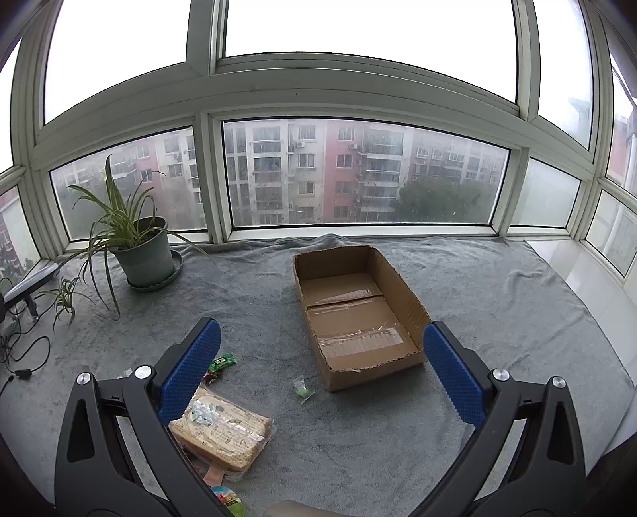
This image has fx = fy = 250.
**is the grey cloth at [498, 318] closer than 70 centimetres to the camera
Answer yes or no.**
Yes.

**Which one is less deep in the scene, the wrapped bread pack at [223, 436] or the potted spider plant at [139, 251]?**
The wrapped bread pack.

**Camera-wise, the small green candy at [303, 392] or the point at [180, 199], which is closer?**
The small green candy at [303, 392].

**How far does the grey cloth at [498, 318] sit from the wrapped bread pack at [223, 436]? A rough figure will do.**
~53 centimetres.

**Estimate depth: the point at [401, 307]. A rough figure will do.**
~41 centimetres.

